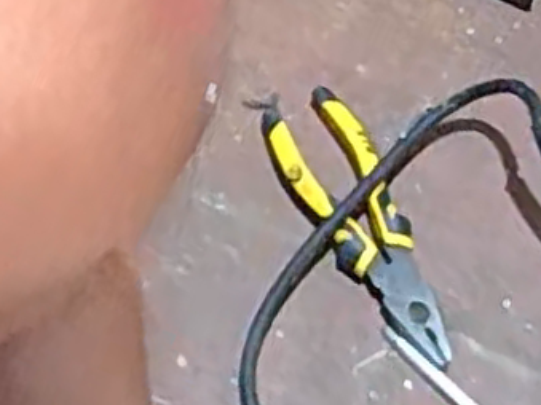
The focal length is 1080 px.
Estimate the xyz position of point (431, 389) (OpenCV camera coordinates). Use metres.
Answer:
(0.085, 0.099, 0.571)

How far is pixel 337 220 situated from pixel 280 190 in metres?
0.040

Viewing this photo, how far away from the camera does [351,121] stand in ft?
2.048

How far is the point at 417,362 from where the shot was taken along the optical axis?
577mm

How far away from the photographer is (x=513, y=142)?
0.628 meters

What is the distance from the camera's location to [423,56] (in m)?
0.664

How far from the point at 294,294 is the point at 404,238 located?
6.8cm

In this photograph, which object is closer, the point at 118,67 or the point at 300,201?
the point at 118,67

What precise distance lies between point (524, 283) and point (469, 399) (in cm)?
7.6

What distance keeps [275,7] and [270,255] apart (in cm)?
16.7

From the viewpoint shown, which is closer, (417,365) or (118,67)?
(118,67)

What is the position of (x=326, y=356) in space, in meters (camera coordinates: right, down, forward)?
(0.030, 0.083, 0.584)

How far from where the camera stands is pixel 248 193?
62.2 cm

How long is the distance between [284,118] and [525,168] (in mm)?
145

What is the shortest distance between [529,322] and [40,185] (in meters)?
0.480

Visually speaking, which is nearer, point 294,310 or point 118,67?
point 118,67

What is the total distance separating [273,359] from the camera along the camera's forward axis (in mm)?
585

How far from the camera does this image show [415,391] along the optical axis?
0.572m

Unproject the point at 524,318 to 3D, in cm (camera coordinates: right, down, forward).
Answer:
(14.0, 6.4, 59.1)

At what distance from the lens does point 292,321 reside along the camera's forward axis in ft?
1.946

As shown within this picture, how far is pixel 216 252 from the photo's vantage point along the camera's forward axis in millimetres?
610
